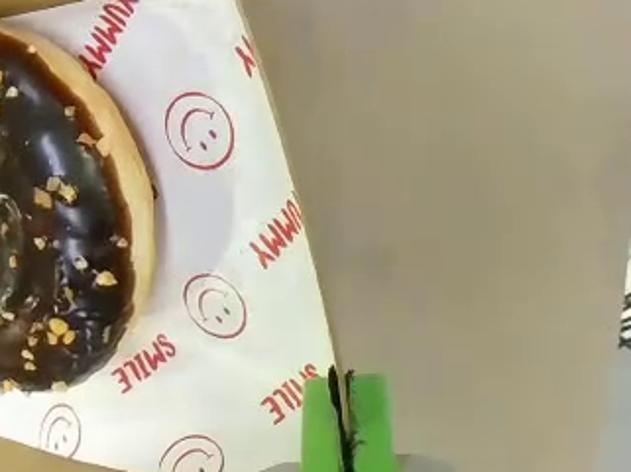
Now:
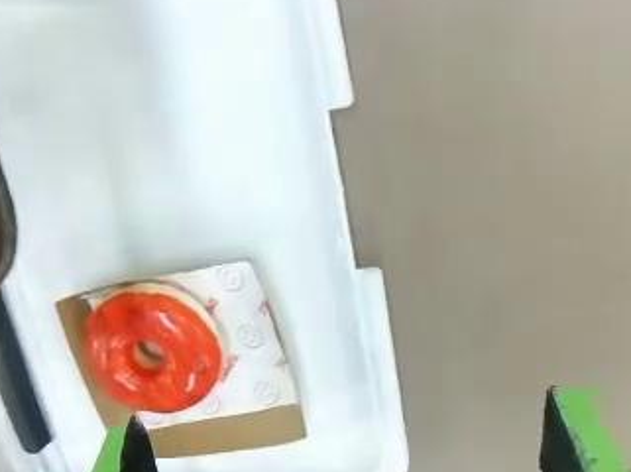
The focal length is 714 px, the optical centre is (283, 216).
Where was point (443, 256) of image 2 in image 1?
[335, 213]
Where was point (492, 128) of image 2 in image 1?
[387, 97]
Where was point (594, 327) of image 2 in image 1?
[477, 286]
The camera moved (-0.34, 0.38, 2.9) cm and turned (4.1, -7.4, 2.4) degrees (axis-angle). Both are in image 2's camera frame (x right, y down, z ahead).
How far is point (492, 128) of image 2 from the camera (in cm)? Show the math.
In image 1: (387, 97)
Lens distortion: too large to triangulate
Estimated depth ≈ 41.0 cm
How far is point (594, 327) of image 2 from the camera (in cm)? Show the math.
In image 1: (477, 286)
Lens distortion: too large to triangulate
Estimated depth ≈ 43.8 cm
